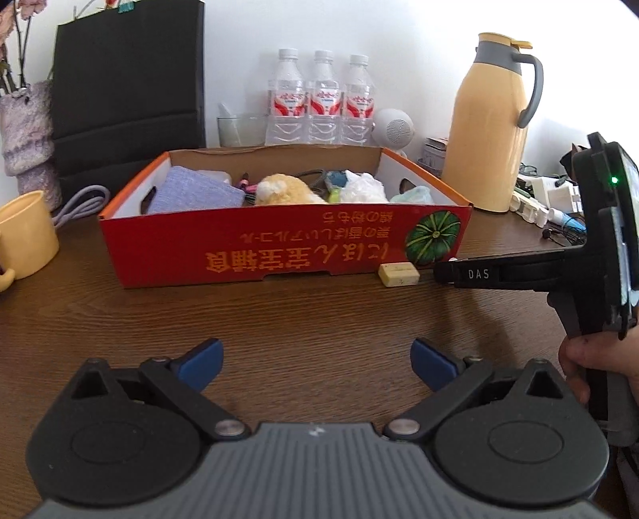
- Estimate the real-world distance between point (124, 251) and point (294, 182). (in millimeters)
- about 167mm
- Distance of point (294, 182) from the lens (millimeters)?
- about 276mm
- For point (221, 81) and point (545, 416), whose distance to the camera is larger?
- point (221, 81)
- Can you measure point (472, 45) to point (471, 111) (millimeters)?
- about 287mm
- What distance is point (124, 251) from the camera at (millimeters)?
- about 204mm
- quick q: point (472, 45) under 200mm from the cam? (yes/no)
- no
- Point (221, 81) is how far from point (545, 416) (millimeters)?
- about 568mm
